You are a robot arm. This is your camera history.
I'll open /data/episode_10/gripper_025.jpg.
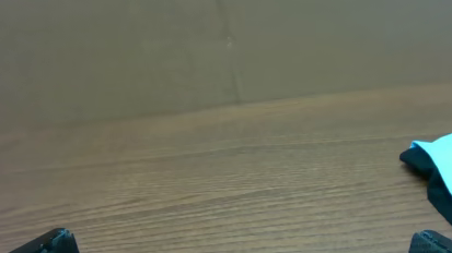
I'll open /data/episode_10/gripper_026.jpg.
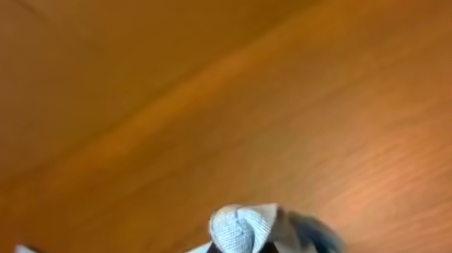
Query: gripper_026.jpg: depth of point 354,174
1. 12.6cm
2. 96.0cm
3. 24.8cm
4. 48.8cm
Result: 4
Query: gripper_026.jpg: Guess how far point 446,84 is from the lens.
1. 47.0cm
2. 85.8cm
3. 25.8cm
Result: 1
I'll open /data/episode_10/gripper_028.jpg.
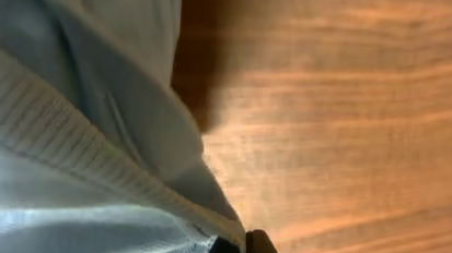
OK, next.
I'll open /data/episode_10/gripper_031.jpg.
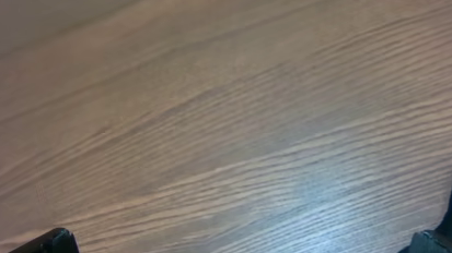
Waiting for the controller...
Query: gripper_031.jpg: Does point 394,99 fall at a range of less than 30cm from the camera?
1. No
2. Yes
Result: 1
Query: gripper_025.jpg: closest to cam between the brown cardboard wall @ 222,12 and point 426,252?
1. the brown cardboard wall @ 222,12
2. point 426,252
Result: 2
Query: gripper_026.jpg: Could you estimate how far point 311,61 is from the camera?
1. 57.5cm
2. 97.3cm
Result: 1
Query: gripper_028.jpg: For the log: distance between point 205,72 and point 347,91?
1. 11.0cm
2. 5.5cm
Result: 2
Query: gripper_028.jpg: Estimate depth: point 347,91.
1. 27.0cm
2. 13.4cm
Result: 2
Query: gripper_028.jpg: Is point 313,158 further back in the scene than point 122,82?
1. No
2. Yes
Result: 2
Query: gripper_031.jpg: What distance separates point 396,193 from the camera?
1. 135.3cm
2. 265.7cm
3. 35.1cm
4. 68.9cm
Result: 3
